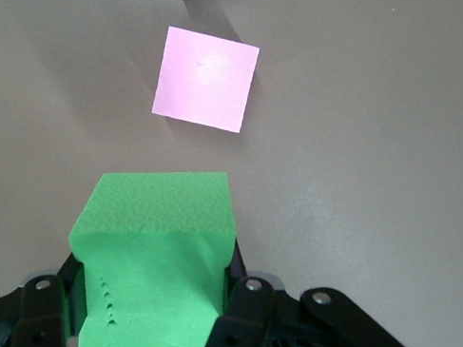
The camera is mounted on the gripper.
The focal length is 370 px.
depth to the pink block at [207, 70] = 0.249 m
the pink block at [207, 70]_width = 0.061 m
the green foam at [152, 237] range from camera = 0.124 m
